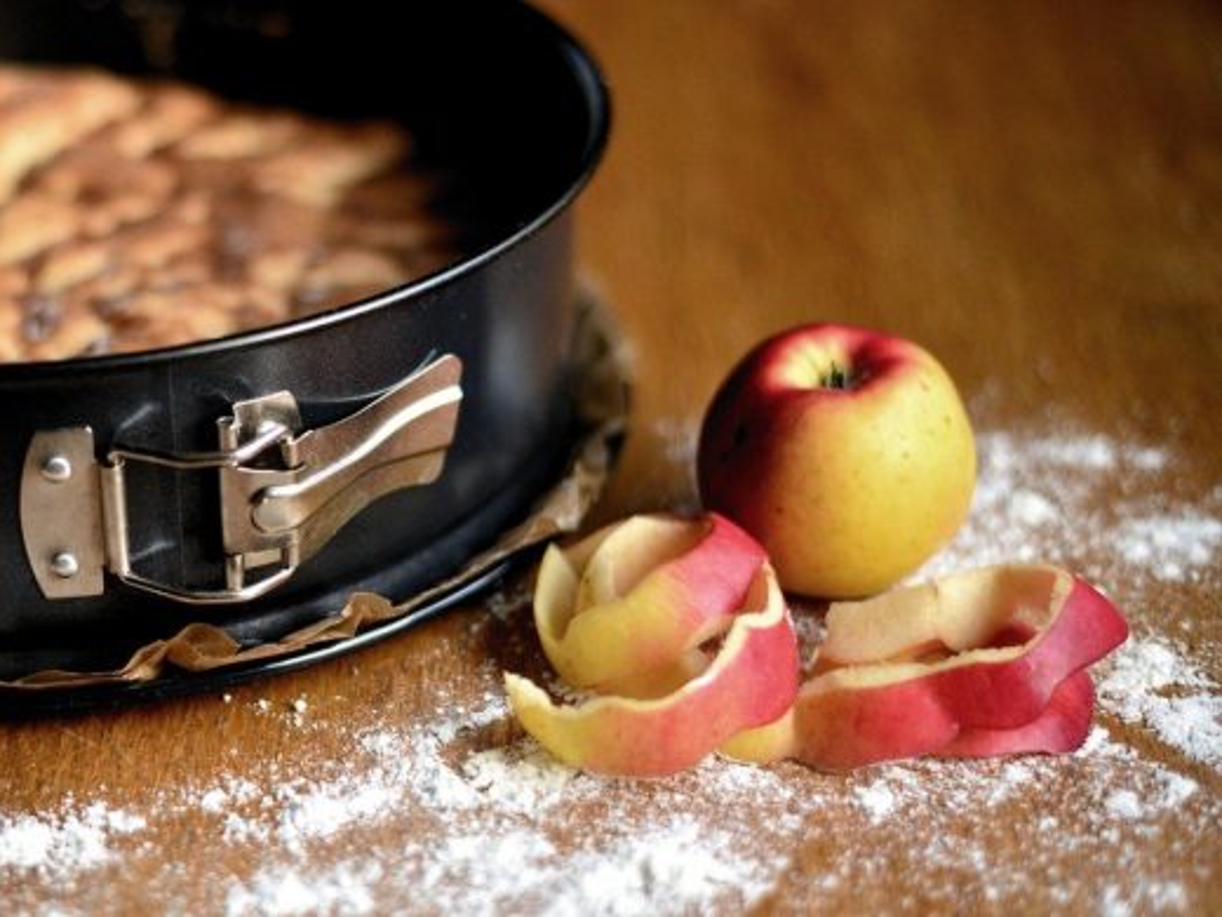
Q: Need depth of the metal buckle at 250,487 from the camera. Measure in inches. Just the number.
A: 25.9
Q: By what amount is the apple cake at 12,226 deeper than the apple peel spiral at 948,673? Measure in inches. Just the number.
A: 5.6
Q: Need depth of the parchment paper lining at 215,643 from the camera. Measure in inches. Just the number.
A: 26.8
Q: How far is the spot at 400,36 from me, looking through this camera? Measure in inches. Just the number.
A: 34.5
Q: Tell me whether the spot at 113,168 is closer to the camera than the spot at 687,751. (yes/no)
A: no
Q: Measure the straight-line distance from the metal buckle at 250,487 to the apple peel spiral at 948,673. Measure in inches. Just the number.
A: 5.9
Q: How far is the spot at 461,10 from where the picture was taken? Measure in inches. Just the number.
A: 33.5
